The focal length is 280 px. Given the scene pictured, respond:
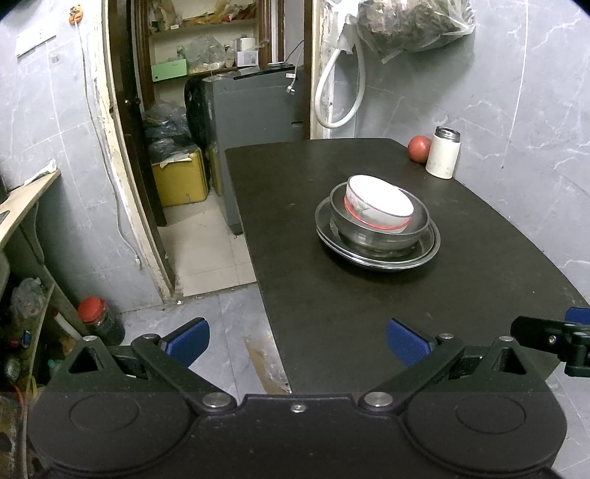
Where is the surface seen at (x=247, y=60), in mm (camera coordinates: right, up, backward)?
(-363, 1384, -1609)

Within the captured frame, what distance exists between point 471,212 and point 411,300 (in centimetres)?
28.1

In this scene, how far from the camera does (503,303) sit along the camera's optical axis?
0.273 meters

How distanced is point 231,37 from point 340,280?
212.5 cm

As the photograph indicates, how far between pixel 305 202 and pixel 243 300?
2.908ft

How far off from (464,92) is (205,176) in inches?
66.00

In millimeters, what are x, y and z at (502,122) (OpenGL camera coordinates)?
(397, 253, -379)

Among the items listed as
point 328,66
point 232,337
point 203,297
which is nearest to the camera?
point 328,66

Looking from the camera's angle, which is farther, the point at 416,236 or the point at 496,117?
the point at 496,117

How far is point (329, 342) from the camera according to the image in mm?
247

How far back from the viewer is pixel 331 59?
657 mm

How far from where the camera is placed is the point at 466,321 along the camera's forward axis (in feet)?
0.845

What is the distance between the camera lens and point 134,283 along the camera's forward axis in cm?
106.3

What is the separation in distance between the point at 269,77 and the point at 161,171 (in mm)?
957

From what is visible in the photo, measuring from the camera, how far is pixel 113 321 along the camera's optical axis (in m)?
0.956

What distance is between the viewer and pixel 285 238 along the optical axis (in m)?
0.365

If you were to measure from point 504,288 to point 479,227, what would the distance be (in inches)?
5.84

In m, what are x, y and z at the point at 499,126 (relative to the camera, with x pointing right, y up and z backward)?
(0.394, 0.247, -0.390)

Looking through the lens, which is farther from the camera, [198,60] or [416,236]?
[198,60]

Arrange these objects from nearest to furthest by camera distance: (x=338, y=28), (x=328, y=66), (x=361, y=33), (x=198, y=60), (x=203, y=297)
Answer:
(x=361, y=33), (x=338, y=28), (x=328, y=66), (x=203, y=297), (x=198, y=60)

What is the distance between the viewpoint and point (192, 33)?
4.662ft

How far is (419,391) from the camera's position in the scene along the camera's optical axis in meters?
0.061

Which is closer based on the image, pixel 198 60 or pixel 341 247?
pixel 341 247
